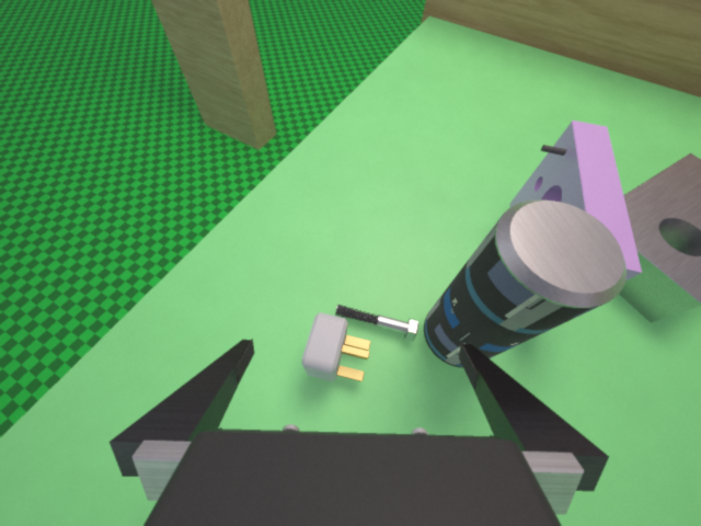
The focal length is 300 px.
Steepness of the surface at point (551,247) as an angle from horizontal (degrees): 0
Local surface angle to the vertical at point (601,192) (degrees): 90
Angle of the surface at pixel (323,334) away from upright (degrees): 90
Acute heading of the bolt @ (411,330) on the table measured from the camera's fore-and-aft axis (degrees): 78
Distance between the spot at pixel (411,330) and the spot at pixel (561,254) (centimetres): 12.4
